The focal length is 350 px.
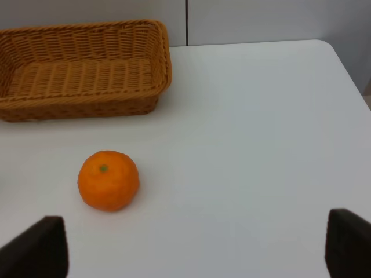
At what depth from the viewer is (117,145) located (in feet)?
1.684

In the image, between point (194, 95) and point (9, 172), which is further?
point (194, 95)

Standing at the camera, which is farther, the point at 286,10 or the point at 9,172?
the point at 286,10

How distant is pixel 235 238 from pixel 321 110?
267 millimetres

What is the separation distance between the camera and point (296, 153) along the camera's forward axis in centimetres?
48.9

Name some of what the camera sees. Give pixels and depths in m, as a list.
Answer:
- mandarin (108,180): 0.411 m

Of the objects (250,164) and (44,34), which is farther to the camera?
(44,34)

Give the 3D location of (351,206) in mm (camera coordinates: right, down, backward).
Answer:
(202, 79, -428)

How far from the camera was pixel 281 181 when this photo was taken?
0.456m

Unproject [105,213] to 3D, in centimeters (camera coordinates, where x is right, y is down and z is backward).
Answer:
(-9.8, 8.9, -43.4)

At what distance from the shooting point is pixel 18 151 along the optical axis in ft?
1.672

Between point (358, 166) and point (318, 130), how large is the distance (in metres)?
0.077

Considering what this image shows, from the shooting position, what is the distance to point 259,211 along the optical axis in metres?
0.427

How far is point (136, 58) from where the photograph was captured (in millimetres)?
642

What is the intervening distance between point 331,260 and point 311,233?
1.027 feet

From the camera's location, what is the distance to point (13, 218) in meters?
0.435

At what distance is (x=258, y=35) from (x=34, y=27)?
0.404 meters

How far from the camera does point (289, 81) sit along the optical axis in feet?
1.980
